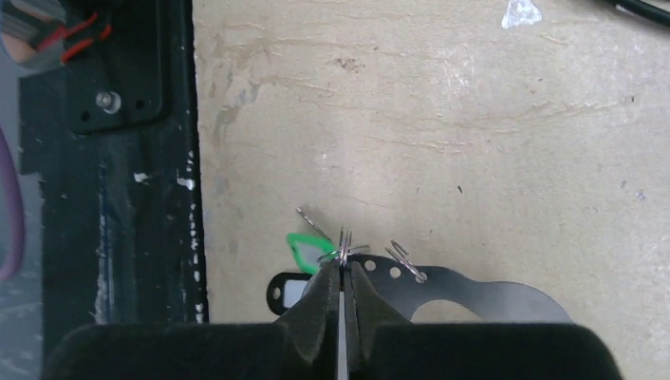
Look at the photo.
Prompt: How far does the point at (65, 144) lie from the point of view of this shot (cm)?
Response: 26.2 cm

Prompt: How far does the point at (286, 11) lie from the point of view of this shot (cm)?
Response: 23.0 cm

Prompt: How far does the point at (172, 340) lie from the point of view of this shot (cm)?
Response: 3.4 cm

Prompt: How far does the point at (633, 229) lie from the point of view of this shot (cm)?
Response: 16.9 cm

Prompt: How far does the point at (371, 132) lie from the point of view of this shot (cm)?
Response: 20.8 cm

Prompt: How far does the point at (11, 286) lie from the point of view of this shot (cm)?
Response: 26.5 cm

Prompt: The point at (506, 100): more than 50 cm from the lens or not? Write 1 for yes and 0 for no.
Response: 0

